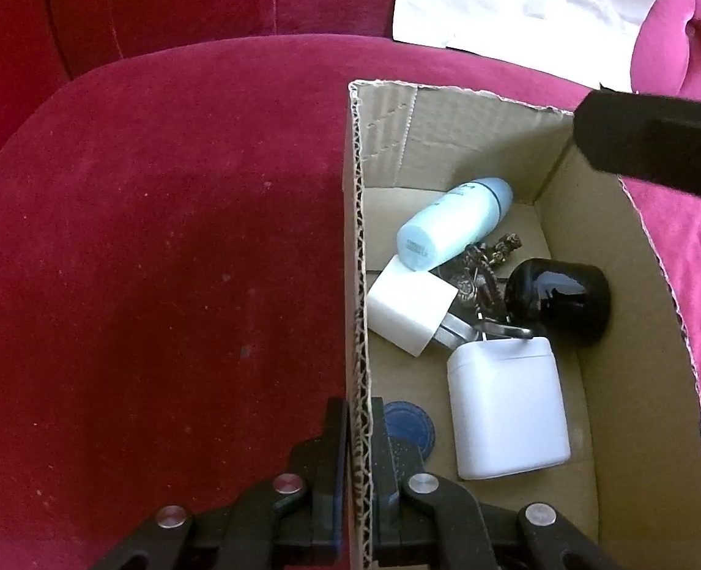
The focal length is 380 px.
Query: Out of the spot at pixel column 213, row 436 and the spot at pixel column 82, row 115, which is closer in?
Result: The spot at pixel column 213, row 436.
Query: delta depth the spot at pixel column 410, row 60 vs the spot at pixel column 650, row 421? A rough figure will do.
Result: Around 0.19 m.
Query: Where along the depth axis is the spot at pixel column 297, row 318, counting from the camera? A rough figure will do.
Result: Around 0.16 m.
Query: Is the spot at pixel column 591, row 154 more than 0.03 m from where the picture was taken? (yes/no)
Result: Yes.
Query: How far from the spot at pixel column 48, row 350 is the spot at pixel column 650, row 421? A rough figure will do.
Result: Around 0.27 m.
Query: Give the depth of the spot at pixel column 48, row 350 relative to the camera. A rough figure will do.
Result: Around 0.14 m.
